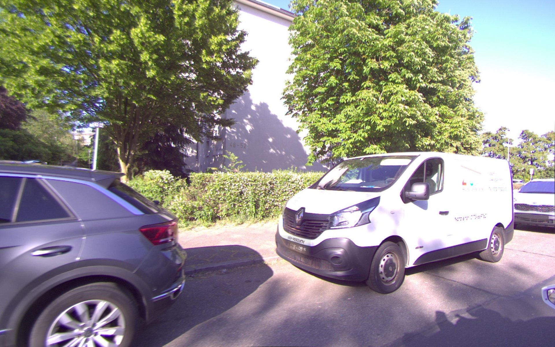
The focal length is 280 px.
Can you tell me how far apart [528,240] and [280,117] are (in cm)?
1564

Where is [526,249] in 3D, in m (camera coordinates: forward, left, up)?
(6.03, -5.22, -1.51)

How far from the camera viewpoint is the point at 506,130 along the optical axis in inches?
1646

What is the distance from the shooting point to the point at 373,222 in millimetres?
3608

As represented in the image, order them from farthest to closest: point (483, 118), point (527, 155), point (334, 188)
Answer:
point (527, 155) → point (483, 118) → point (334, 188)

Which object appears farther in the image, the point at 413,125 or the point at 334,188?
the point at 413,125

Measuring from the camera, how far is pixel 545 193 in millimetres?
8670

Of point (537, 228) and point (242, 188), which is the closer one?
point (242, 188)

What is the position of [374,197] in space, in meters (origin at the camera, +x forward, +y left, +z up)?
(3.61, -1.21, -0.27)

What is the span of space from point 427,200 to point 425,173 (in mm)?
880

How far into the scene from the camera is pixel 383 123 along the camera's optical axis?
32.4ft

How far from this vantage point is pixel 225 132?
18.2m

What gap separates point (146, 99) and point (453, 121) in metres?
11.4

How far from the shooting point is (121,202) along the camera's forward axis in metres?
2.31

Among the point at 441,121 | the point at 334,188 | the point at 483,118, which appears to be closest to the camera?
the point at 334,188

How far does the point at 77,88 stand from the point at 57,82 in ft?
3.83

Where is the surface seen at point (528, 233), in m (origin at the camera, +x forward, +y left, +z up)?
(8.08, -7.07, -1.58)

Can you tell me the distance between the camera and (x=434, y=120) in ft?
37.0

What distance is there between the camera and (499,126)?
45.2m

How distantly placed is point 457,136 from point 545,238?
521cm

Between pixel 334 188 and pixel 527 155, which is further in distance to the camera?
pixel 527 155

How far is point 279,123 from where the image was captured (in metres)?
20.3

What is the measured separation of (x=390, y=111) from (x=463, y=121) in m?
3.99
